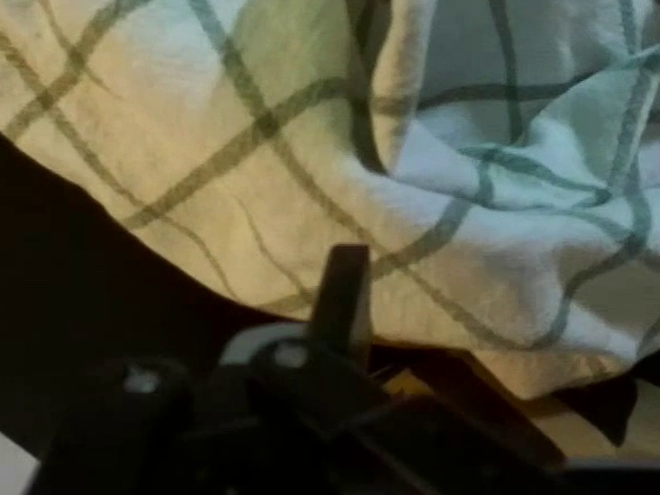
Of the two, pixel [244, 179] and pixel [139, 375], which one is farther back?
pixel [244, 179]
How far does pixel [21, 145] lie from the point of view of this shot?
0.234 metres
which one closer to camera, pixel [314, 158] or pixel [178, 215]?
pixel [314, 158]
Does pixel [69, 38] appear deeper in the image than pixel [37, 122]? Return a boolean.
false
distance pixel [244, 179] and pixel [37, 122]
0.076 metres
